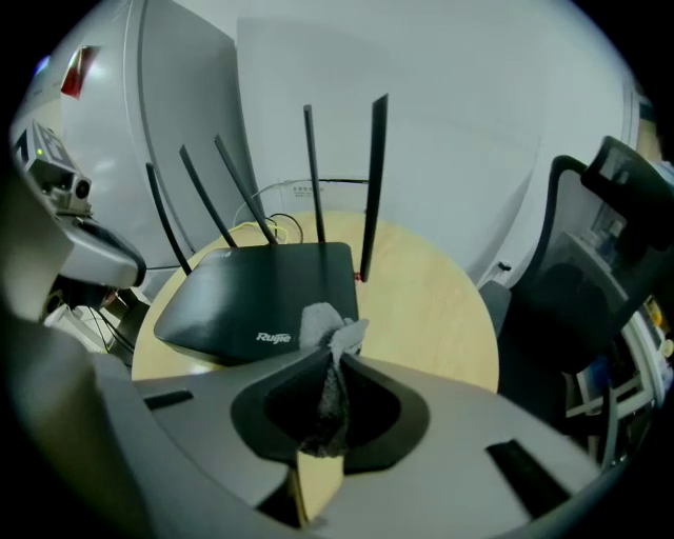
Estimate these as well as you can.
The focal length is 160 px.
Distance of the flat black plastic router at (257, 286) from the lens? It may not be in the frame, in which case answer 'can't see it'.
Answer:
17.6cm
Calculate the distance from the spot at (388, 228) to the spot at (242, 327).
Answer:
35.0cm
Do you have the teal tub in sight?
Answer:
no
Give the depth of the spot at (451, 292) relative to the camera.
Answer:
21.4cm
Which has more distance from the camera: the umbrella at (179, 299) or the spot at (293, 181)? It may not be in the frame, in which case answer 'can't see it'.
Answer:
can't see it
